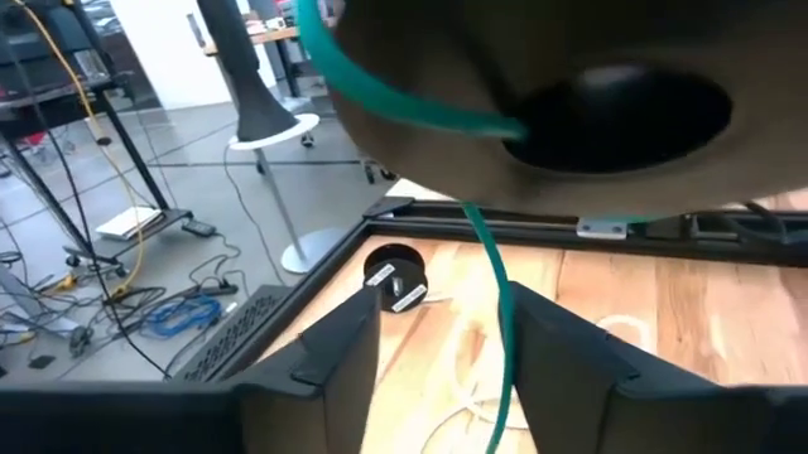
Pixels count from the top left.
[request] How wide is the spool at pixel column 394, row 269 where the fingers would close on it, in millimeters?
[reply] 62 mm
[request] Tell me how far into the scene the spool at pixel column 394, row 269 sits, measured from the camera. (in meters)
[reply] 0.416 m
